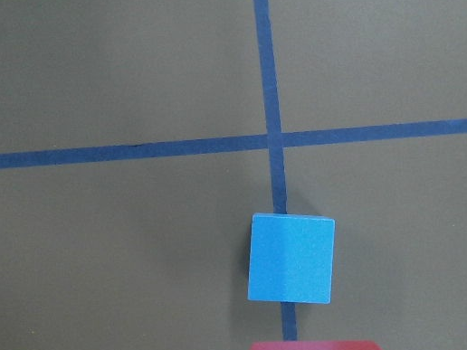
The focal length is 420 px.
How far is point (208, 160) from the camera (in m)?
0.288
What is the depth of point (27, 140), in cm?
28.3
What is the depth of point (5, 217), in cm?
28.4
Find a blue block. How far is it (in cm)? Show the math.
Pixel: (292, 245)
Opposite edges: (288, 301), (294, 215)
Size in pixels = √((294 - 288)² + (301 - 215)²) = 86 px
Real size ≈ 5.0 cm
Depth = focal length × real size / size in pixels = 420 × 5.0 / 86 = 24.4 cm
